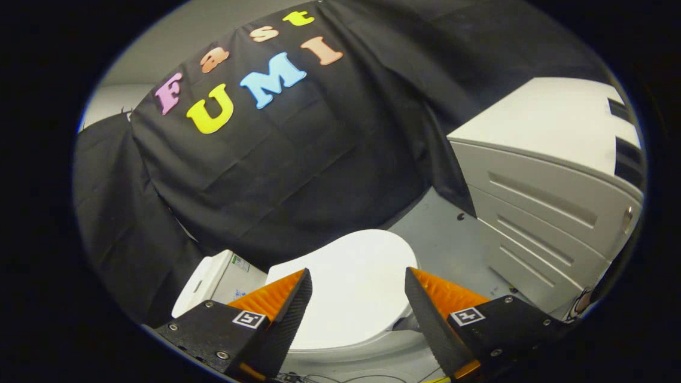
the grey floor @ (445, 236) vs pixel (380, 177) closest = grey floor @ (445, 236)
farther from camera (pixel (474, 233) vs pixel (252, 182)) = pixel (252, 182)
3D dist pixel (474, 233) to the grey floor @ (445, 236) (millimeters) = 139
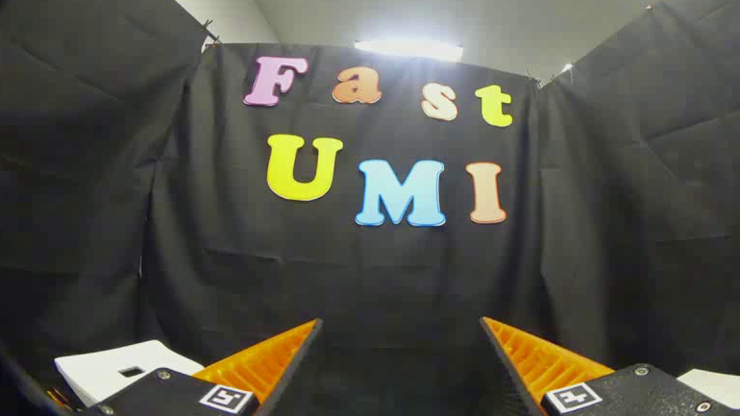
pixel (474, 410) vs pixel (325, 12) closest = pixel (474, 410)
3D dist pixel (412, 275) to pixel (474, 410) (millimeters) = 810
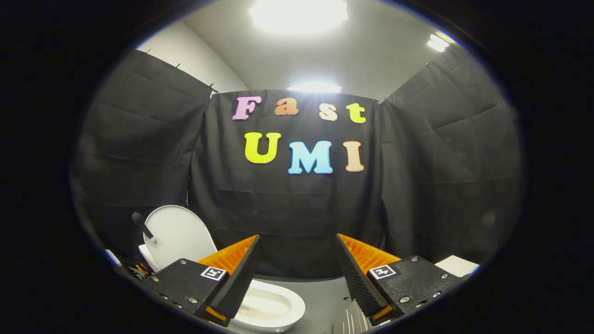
pixel (222, 134) vs pixel (385, 83) closest = pixel (222, 134)
3D dist pixel (190, 112) to pixel (385, 83) (millimeters) = 3005
